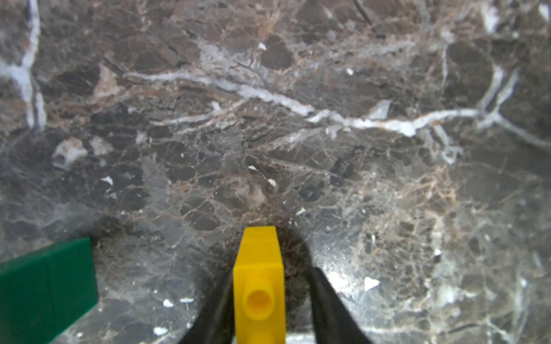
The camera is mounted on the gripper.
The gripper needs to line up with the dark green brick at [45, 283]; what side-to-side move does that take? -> Left 89 millimeters.
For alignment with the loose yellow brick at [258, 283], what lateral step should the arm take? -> Left 4 millimeters.
